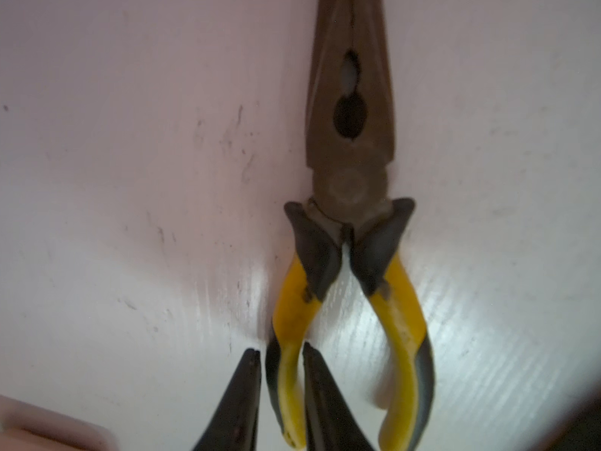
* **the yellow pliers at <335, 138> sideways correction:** 1.4 centimeters right
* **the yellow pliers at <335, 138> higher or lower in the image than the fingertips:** higher
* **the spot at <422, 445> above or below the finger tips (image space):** below
